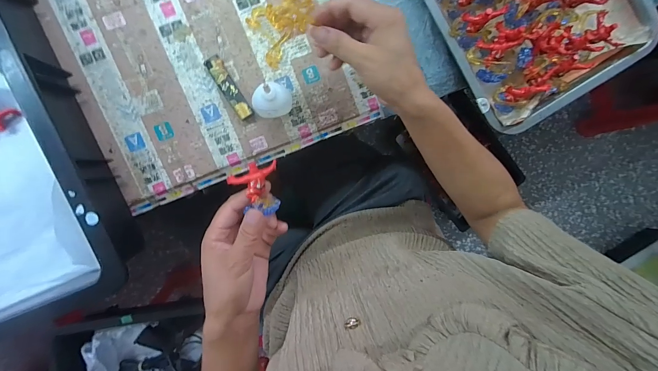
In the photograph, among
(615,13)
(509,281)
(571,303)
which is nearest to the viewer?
(571,303)

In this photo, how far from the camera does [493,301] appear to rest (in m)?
0.240

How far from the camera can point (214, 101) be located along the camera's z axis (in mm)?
366

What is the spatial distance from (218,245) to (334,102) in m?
0.219

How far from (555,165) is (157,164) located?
53.91 inches

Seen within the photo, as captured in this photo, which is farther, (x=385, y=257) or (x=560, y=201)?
(x=560, y=201)

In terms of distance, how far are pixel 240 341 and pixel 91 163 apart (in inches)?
10.23

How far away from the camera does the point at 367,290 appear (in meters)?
0.311

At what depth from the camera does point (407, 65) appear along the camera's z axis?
284 mm

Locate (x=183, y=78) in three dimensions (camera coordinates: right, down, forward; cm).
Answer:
(-17.5, -12.9, 35.8)

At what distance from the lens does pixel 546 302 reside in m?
0.228

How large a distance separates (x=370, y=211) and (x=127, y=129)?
35.9 cm

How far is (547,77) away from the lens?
1.194 ft

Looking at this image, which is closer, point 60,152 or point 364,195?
point 60,152

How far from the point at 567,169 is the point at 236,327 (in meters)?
1.378

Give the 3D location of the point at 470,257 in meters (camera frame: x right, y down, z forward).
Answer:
(0.146, 0.074, 0.307)

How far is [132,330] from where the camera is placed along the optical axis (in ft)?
2.070

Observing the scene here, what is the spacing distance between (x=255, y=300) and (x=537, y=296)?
254 mm

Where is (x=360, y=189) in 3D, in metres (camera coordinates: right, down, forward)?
(0.053, 0.008, 0.512)

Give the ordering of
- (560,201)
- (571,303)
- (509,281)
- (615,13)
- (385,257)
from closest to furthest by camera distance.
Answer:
(571,303) < (509,281) < (385,257) < (615,13) < (560,201)

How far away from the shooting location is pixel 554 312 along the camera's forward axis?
22.1cm

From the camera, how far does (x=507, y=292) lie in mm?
255

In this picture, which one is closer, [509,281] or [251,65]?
[509,281]
